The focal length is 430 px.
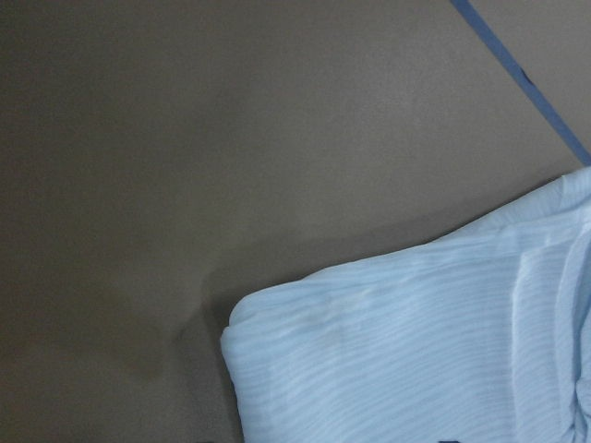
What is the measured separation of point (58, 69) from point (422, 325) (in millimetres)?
196

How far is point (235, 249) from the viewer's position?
0.19 m

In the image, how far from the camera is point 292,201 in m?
0.20

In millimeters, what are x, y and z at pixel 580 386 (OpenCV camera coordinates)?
(191, 109, 286)

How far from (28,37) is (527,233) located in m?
0.27

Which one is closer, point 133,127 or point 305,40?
point 133,127

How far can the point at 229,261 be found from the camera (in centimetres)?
18.5

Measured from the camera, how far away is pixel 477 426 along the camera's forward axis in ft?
0.81

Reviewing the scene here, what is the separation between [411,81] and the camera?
223 mm

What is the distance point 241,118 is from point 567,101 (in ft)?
0.72

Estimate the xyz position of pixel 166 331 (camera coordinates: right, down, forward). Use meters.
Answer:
(-0.053, 0.044, 0.175)

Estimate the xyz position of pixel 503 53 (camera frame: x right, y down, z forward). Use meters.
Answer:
(0.121, -0.099, 0.249)

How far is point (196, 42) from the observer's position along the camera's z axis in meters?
0.18

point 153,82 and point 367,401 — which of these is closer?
point 153,82

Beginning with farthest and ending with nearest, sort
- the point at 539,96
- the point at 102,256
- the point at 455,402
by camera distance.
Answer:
the point at 539,96, the point at 455,402, the point at 102,256

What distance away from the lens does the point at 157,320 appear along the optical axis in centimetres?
17.3

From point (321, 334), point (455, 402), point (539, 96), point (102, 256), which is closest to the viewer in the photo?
point (102, 256)

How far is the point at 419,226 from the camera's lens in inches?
9.00

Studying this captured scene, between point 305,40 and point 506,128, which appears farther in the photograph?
point 506,128

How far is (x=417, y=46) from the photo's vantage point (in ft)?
0.74

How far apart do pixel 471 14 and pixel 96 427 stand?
0.27 meters

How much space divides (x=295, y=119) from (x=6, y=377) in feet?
0.50

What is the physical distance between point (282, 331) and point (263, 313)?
0.01m
